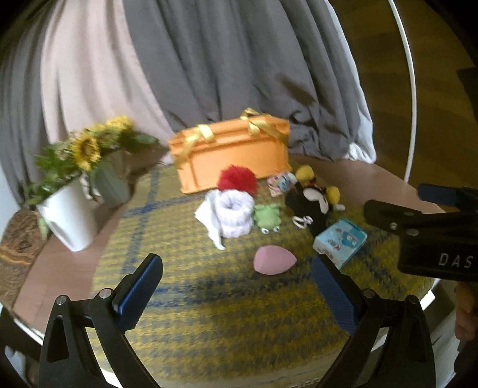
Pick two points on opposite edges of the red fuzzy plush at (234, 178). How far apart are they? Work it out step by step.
Physical size ~ 7.5 cm
Opposite edges: (219, 176), (257, 183)
Size in the image = sqrt((257 - 219)**2 + (183 - 176)**2) = 39 px
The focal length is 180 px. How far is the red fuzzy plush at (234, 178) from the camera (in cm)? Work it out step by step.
Depth = focal length * physical size / size in the image = 180 * 7.5 / 39 = 34.6 cm
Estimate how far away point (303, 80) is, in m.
0.45
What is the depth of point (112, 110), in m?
0.48
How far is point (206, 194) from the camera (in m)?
0.44
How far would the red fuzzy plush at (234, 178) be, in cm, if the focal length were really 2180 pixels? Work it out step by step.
Depth = focal length * physical size / size in the image = 2180 * 7.5 / 39 = 419.2 cm
